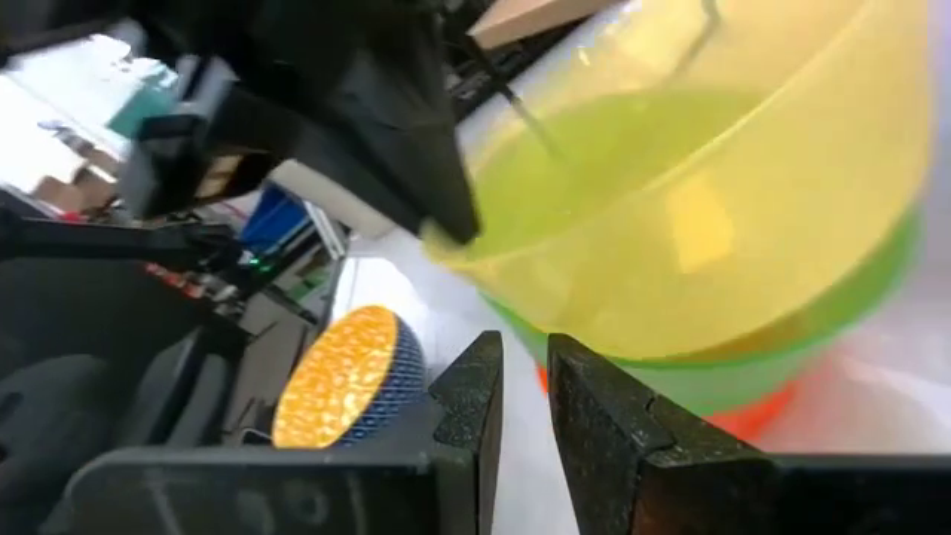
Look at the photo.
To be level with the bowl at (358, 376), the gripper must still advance 23.8 cm.
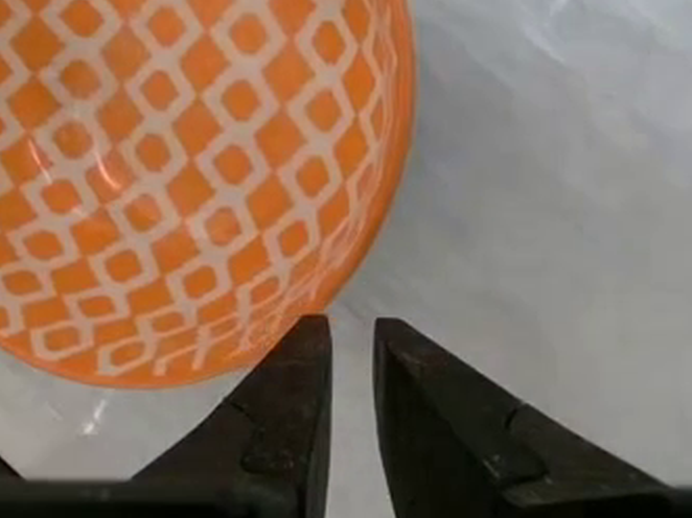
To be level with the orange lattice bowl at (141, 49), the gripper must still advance 9.1 cm.
